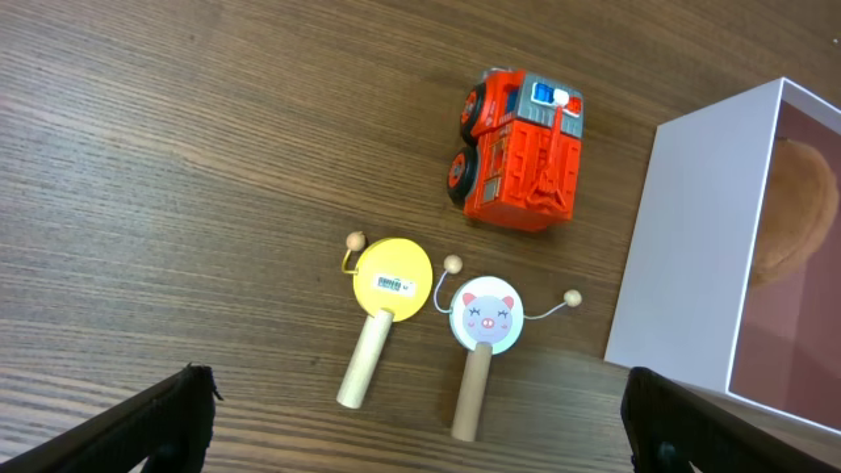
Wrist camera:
Q1. Vertically in the image, from the small white sticker to the brown plush: up or down?
A1. up

Q2. Which direction, right or left, would a robot push the brown plush to get it to the small white sticker?
A2. left

Q3. Moving the red toy fire truck horizontally to reach the brown plush: right or left?
A3. right

